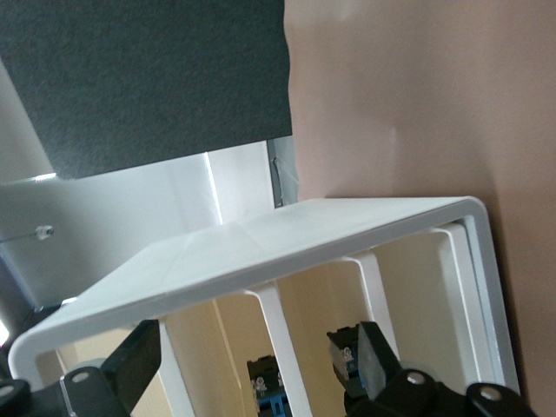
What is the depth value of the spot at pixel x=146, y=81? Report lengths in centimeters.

232.6

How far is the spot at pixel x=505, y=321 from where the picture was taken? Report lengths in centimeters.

23.2

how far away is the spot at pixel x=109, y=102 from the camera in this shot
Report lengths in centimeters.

233.4

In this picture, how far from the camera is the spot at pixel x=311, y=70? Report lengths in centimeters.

47.9

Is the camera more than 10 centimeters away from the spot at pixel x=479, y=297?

Yes

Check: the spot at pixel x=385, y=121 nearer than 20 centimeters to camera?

No

